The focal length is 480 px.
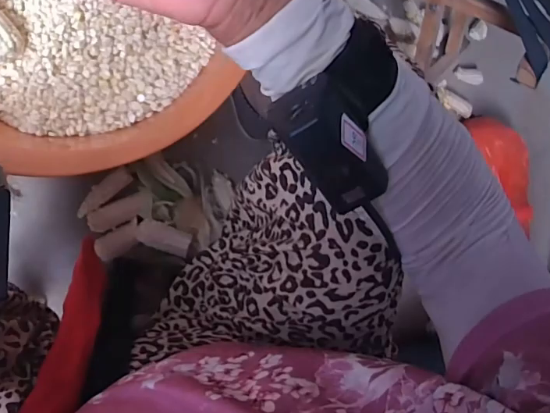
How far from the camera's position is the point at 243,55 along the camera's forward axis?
22.7 centimetres

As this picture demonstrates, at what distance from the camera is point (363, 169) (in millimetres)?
223

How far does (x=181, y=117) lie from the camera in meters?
0.540

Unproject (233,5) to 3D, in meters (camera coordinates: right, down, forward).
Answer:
(-0.015, -0.090, 0.206)

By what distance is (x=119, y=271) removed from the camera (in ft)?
2.068

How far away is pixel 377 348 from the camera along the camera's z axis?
414 millimetres

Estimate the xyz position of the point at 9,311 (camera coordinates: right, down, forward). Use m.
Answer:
(-0.202, 0.089, 0.330)

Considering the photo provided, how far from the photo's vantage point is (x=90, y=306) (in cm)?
42.6

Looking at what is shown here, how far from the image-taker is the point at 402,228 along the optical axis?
11.35 inches

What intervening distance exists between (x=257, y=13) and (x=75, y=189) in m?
0.530

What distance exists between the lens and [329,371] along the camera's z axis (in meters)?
0.289

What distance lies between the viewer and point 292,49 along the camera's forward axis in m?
0.219

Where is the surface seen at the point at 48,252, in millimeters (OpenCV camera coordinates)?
(-332, 75, 655)
